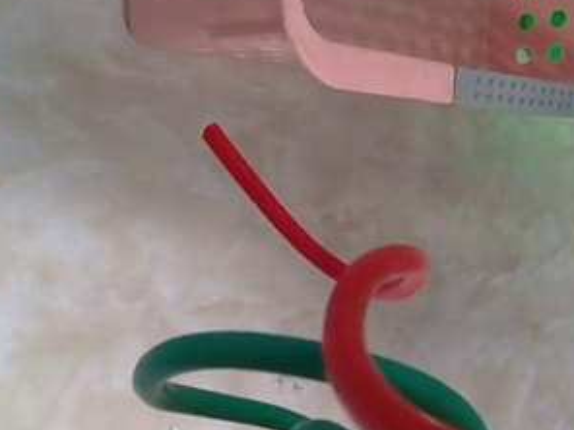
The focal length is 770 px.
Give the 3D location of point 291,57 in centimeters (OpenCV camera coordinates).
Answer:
(0.2, -4.1, 20.6)

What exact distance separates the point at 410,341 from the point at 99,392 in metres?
0.157

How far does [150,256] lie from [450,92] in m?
0.109

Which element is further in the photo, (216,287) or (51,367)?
(216,287)

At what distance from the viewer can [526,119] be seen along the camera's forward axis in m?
0.399

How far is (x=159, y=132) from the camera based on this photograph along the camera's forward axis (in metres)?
0.252

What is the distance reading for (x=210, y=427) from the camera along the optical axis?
0.273 meters

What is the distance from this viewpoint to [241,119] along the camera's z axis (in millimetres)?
273

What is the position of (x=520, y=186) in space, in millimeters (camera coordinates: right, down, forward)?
(124, -15, 401)

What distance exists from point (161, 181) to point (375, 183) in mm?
104

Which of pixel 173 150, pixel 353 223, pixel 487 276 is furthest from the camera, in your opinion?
pixel 487 276

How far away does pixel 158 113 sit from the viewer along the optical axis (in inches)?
9.86

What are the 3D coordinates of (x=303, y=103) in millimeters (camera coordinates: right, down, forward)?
(7, -41, 293)

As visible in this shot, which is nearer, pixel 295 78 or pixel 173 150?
pixel 173 150

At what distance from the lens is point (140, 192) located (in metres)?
0.248

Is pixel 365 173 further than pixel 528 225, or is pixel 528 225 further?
pixel 528 225

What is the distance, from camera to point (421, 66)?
0.207 metres

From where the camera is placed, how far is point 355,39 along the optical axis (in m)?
0.305

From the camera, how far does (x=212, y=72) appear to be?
26.4 cm

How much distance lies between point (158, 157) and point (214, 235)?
0.035 metres

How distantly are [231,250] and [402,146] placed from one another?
101mm

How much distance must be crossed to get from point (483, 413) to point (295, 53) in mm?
280

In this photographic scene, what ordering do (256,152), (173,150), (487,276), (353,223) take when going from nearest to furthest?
(173,150)
(256,152)
(353,223)
(487,276)
